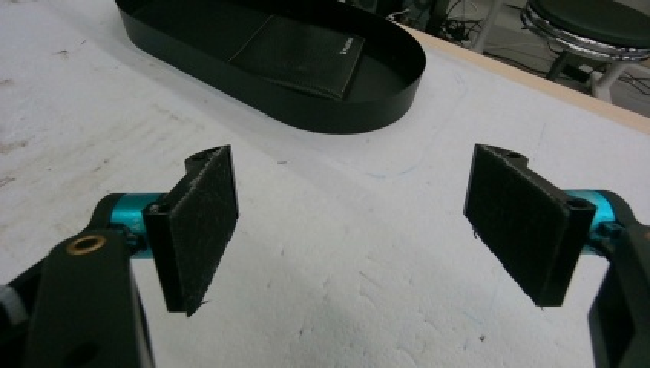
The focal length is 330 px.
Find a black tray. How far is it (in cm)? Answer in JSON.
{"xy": [192, 32], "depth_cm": 31.9}
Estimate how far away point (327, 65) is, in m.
0.279
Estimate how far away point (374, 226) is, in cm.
19.6
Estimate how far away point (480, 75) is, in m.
0.321
